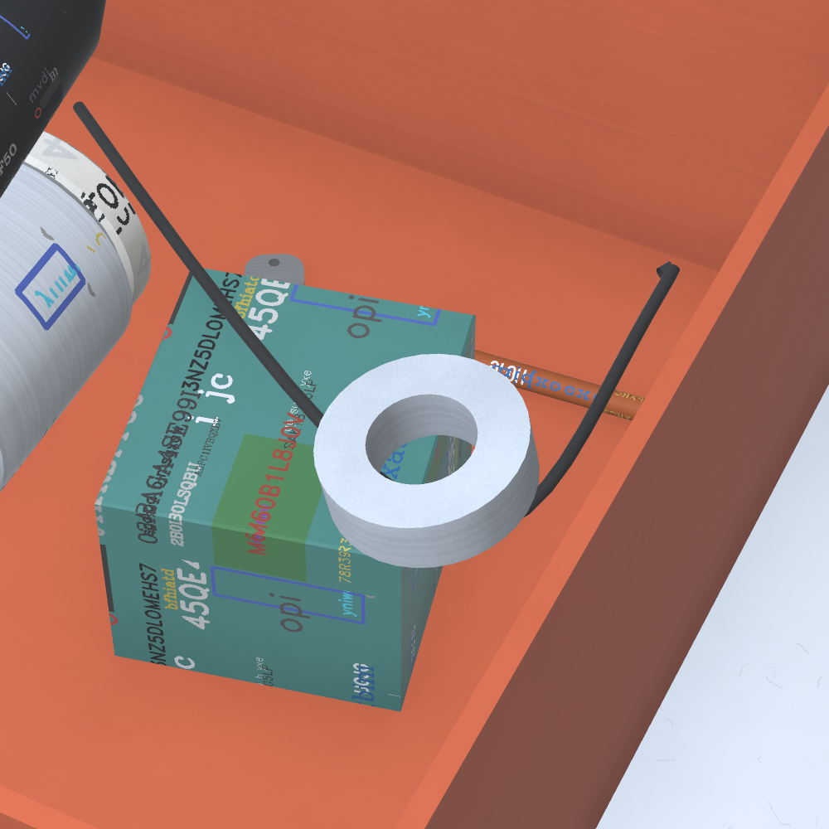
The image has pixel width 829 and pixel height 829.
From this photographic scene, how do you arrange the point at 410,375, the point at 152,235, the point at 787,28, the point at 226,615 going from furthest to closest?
the point at 152,235 → the point at 787,28 → the point at 226,615 → the point at 410,375

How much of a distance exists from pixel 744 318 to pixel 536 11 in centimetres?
20.4

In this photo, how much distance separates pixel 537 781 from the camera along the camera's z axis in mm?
704

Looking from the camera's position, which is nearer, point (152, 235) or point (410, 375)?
point (410, 375)

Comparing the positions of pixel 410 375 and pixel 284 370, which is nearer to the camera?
pixel 410 375

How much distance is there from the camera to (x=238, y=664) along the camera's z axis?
831 mm

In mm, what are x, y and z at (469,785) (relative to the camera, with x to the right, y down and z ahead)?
(13, 88, 633)

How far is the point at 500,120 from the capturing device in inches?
37.63

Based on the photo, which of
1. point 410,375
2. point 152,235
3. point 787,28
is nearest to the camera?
point 410,375

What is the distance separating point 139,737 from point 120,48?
313 millimetres

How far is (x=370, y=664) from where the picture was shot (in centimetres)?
81.5

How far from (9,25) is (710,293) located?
21.3cm

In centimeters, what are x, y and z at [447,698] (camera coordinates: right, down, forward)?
(1.0, 8.9, 83.4)

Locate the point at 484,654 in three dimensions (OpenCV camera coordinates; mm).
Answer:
(22, 76, 845)

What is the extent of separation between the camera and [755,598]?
0.86 m

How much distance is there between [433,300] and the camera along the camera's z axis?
94.8cm

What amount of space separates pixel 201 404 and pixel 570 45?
20.0 cm

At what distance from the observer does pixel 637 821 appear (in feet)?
2.65

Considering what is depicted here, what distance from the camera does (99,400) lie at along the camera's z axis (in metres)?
0.92

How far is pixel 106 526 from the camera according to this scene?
0.79 m

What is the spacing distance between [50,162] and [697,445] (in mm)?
224

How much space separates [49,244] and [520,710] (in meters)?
0.24
